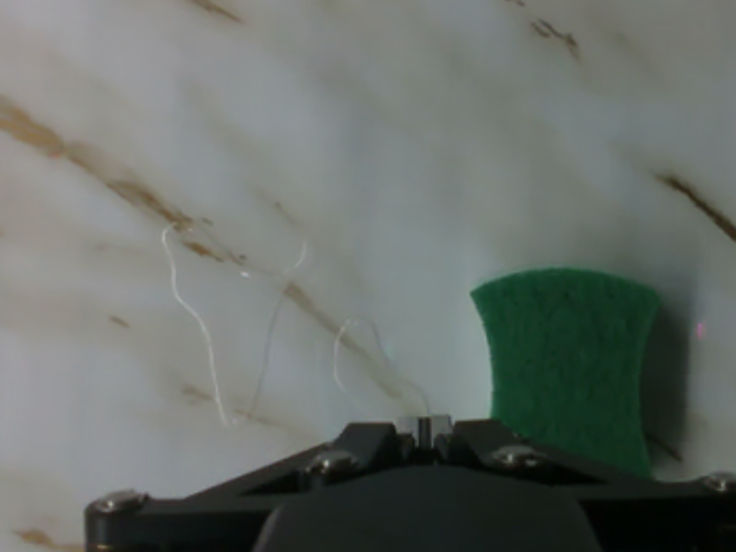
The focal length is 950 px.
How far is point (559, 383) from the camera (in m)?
0.394
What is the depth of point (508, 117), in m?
0.428
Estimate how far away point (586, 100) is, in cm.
42.8
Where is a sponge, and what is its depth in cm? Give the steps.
Location: (565, 316)
Opposite edges: (491, 364), (639, 374)
Apparent size = √((639 - 491)² + (374 - 364)²) = 148 px
Actual size ≈ 6.1 cm
Distance = focal length · actual size / apparent size = 950 · 6.1 / 148 = 39.2 cm
